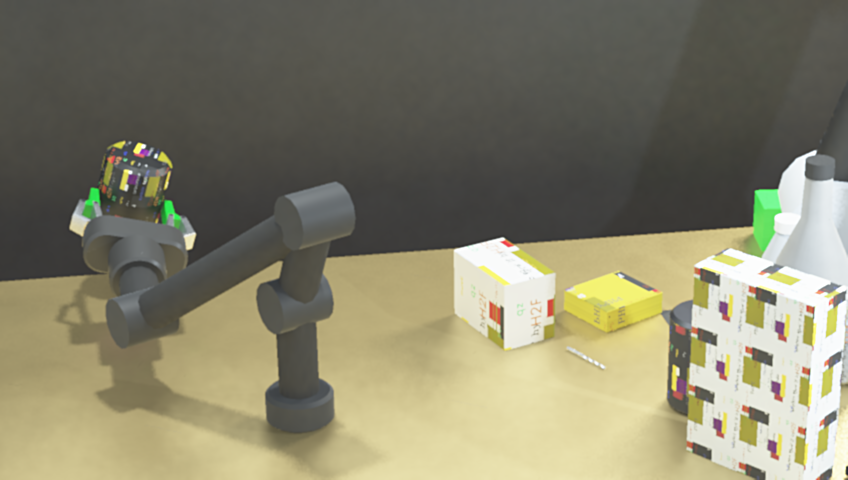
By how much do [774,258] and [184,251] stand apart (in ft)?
2.21

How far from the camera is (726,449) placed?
200.9 centimetres

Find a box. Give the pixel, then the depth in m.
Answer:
(504, 293), 2.234 m

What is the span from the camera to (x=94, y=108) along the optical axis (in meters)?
2.59

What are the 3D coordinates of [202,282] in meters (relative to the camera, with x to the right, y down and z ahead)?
(-0.233, 0.045, 2.061)

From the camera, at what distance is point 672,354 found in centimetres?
210.4

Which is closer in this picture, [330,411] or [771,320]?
[771,320]

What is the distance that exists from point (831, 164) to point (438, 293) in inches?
23.82

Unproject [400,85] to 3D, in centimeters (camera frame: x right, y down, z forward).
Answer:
(-3.2, -20.8, 263.8)

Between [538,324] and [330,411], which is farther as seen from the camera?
[538,324]

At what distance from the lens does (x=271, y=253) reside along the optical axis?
2.01m

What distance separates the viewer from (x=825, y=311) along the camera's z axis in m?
1.89

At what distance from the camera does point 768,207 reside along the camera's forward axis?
97.80 inches

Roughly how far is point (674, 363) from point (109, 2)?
3.006 ft

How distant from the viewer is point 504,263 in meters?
2.28

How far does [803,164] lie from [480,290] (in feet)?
1.34

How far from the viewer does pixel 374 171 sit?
2683 mm

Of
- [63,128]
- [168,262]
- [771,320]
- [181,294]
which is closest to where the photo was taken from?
[771,320]
